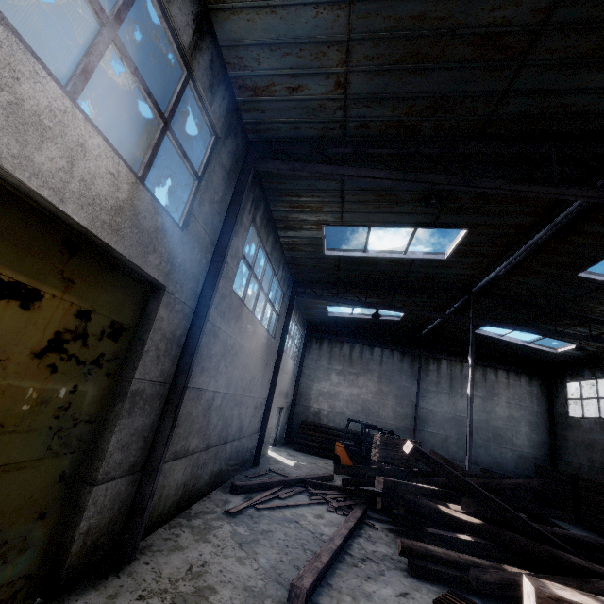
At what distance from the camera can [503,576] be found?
5492mm

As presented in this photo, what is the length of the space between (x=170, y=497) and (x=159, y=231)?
4.98 m

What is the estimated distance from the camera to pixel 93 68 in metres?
2.98

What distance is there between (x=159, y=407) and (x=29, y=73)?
4354 millimetres

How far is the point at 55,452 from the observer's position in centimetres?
340

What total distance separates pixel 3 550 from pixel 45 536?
50cm

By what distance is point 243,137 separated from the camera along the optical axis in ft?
21.2

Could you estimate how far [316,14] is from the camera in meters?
4.49

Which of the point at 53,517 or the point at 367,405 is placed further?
the point at 367,405

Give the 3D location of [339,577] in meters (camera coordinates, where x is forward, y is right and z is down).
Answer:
(5.18, 0.64, 4.72)

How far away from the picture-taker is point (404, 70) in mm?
5102

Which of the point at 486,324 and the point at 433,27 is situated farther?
the point at 486,324

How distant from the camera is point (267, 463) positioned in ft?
41.2

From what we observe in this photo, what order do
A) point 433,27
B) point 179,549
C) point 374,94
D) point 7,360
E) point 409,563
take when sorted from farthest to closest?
point 409,563 > point 374,94 > point 179,549 > point 433,27 > point 7,360

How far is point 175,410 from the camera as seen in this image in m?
5.01

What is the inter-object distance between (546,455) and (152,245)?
23.8 meters

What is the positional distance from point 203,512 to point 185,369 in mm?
3692

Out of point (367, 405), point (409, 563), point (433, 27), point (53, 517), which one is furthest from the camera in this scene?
point (367, 405)

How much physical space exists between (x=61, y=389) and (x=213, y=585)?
11.5 ft

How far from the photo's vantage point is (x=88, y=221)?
3.11m

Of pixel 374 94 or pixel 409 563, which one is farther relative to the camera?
pixel 409 563

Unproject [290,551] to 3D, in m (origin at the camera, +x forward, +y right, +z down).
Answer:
(5.70, -0.22, 4.71)

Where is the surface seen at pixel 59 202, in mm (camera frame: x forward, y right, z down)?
(2795, -2240, -921)
